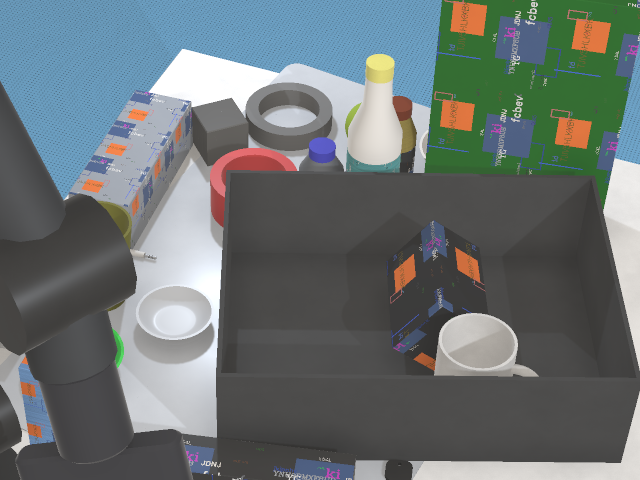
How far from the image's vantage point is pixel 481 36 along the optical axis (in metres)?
1.570

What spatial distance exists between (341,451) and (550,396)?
212mm

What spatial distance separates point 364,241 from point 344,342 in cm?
14.2

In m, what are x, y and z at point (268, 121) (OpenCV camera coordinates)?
(-0.064, -0.148, 1.872)

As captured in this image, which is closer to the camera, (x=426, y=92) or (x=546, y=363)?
(x=546, y=363)

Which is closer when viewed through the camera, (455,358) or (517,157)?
(455,358)

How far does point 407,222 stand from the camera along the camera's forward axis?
1663 mm

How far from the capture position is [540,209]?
65.05 inches

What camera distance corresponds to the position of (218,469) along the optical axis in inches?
55.79

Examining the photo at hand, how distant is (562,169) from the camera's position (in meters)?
1.664

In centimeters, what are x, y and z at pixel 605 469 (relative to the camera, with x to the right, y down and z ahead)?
(28.3, 22.7, 148.2)

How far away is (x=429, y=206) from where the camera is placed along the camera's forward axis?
1.647 meters

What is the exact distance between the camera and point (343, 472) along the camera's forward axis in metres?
1.419

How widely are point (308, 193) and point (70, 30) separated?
6.341ft

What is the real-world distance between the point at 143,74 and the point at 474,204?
5.880 ft

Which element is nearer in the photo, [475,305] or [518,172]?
[475,305]

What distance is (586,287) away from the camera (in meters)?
1.639

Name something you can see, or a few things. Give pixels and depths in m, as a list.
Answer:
- box [432,289]: 1.523 m
